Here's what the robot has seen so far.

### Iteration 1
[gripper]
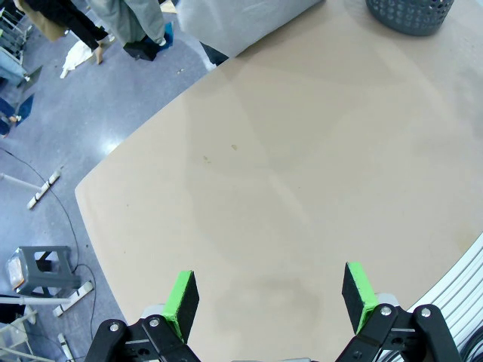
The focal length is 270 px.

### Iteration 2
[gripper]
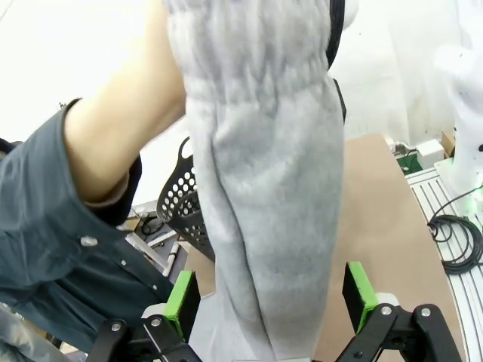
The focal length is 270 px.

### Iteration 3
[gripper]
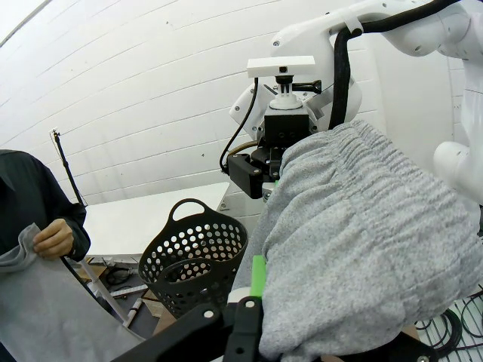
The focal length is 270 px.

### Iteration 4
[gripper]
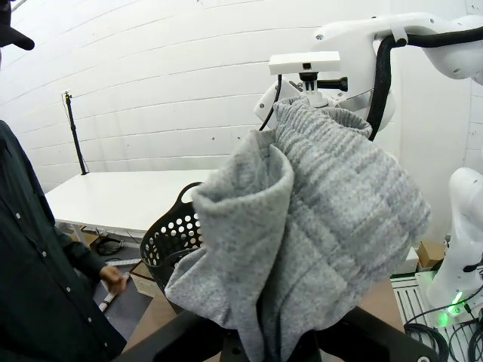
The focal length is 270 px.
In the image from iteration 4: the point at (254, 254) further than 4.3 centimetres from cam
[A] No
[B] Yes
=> B
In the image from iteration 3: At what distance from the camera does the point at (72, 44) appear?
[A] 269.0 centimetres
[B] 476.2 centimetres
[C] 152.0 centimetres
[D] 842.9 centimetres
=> C
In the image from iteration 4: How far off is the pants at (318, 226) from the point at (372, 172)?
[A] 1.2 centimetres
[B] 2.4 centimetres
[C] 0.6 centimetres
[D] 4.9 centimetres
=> B
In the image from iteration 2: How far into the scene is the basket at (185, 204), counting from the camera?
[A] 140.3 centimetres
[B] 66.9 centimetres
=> B
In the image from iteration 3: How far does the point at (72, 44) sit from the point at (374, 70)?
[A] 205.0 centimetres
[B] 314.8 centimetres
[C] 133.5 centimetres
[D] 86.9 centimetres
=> A
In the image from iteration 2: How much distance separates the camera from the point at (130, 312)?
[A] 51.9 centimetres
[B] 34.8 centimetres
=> A
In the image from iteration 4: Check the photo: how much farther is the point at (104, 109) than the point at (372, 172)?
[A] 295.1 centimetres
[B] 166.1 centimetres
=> B
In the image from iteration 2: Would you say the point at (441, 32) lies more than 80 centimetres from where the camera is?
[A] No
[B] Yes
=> B
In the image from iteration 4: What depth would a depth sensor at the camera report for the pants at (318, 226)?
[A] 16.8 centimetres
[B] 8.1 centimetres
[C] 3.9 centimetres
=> B
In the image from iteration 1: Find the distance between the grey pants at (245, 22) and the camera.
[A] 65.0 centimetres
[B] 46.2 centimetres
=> B
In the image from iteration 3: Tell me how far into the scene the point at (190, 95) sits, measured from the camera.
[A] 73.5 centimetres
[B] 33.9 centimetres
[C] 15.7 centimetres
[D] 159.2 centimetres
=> D
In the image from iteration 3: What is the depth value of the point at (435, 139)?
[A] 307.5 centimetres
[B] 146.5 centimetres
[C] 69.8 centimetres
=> B
